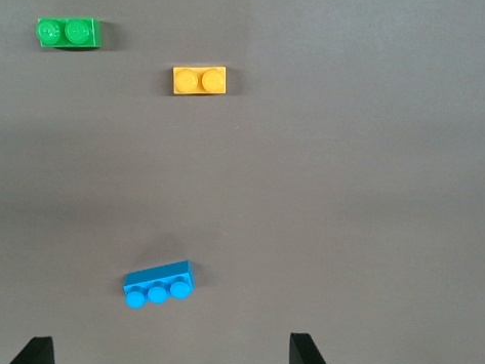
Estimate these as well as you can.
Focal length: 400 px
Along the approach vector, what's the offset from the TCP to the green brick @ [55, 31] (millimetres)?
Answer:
294 mm
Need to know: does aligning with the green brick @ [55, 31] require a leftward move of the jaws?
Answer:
Yep
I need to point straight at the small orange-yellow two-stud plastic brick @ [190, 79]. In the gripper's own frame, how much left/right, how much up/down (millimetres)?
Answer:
Left: 1 mm, up: 167 mm
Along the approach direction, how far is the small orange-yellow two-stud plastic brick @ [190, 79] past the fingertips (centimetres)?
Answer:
31.5 cm
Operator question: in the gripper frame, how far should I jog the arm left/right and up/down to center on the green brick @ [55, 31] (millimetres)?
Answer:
Left: 149 mm, up: 216 mm
